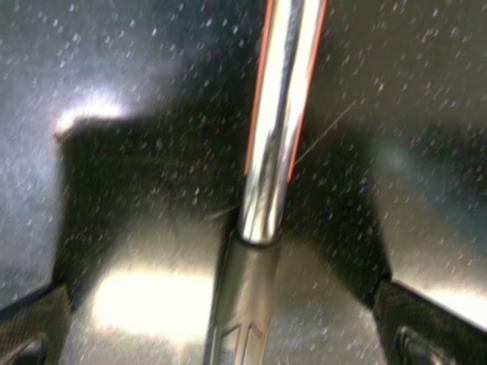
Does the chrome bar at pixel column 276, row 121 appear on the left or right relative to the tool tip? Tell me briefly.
right
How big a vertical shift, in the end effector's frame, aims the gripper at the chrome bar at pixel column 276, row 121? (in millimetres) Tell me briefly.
52 millimeters up in the wrist view.
